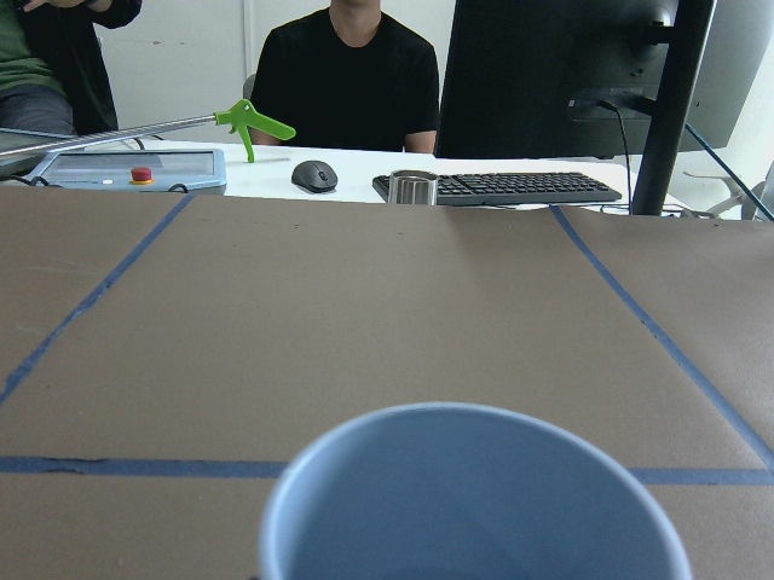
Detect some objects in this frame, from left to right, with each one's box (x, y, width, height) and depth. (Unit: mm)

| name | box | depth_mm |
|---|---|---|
| green reacher grabber tool | [0, 99, 296, 64] | 1069 |
| black computer mouse | [291, 161, 46, 32] | 987 |
| black keyboard | [372, 172, 250, 33] | 1048 |
| black computer monitor | [435, 0, 331, 215] | 661 |
| black computer monitor | [680, 0, 94, 151] | 767 |

